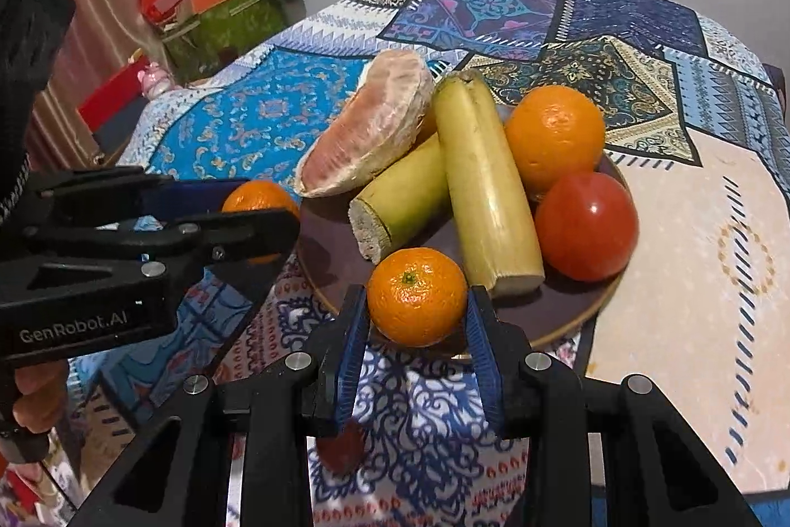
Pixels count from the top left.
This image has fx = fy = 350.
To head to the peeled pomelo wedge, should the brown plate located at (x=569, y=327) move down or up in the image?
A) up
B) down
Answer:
A) up
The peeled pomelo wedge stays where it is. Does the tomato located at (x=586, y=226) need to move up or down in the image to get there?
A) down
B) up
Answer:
B) up
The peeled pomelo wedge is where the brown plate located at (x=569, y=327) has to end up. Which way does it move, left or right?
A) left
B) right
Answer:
A) left
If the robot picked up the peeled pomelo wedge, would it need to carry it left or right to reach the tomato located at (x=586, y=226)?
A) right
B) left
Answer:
A) right
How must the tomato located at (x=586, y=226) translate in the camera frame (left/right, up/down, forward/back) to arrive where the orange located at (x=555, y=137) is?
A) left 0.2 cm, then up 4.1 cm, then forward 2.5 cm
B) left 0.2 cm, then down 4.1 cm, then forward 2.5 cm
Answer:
A) left 0.2 cm, then up 4.1 cm, then forward 2.5 cm
